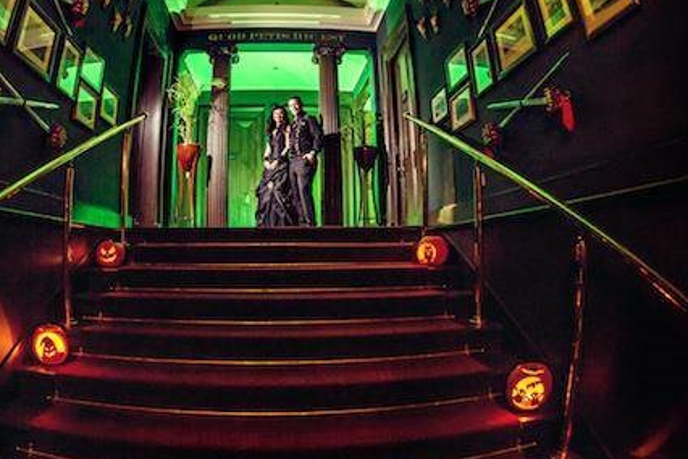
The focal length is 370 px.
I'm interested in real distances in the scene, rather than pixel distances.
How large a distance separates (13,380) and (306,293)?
5.65 feet

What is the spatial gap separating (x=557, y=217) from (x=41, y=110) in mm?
3641

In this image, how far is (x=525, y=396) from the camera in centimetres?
195

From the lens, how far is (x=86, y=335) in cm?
195

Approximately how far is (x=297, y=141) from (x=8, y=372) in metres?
4.03

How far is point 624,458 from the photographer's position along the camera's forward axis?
1.88m

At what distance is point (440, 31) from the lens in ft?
14.6

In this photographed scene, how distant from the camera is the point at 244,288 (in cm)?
252

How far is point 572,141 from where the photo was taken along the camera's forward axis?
8.10ft

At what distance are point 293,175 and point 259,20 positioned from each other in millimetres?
3388

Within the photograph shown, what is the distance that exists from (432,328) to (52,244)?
2.54 metres

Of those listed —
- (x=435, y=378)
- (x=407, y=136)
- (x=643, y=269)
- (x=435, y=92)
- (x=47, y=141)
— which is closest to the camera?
(x=643, y=269)

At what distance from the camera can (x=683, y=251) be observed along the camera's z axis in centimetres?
177

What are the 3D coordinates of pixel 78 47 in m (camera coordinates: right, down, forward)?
(-2.43, -1.66, 3.08)

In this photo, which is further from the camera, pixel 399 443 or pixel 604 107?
pixel 604 107

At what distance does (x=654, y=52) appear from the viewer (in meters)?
1.98

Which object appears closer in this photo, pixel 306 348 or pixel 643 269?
pixel 643 269

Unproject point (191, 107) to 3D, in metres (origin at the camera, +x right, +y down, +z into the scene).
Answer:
(-2.48, -1.96, 5.71)

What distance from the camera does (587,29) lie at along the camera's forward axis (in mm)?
2374

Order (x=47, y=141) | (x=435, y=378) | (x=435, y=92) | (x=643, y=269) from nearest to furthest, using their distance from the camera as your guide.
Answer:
(x=643, y=269)
(x=435, y=378)
(x=47, y=141)
(x=435, y=92)

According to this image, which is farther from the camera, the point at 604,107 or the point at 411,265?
the point at 411,265

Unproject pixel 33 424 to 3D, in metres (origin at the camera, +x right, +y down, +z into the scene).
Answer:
(-1.41, 0.88, 1.52)

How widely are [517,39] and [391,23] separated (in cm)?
365
